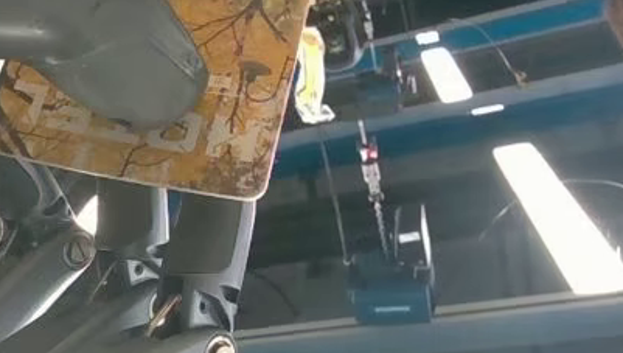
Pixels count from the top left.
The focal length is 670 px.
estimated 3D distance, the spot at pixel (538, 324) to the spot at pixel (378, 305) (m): 0.59
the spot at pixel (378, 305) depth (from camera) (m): 2.29
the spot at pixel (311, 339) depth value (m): 2.57
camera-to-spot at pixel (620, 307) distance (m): 2.43
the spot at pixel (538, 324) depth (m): 2.47
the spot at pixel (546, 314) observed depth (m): 2.46
